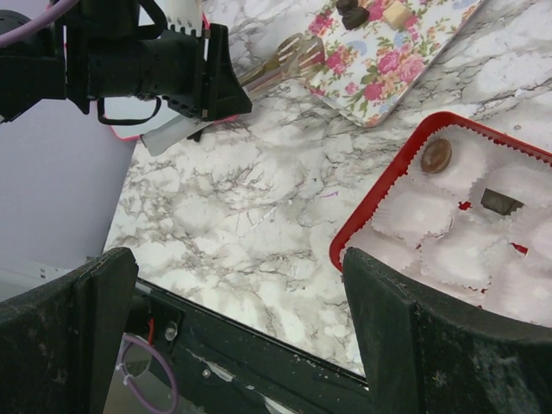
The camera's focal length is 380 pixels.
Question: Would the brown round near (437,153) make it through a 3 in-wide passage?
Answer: Yes

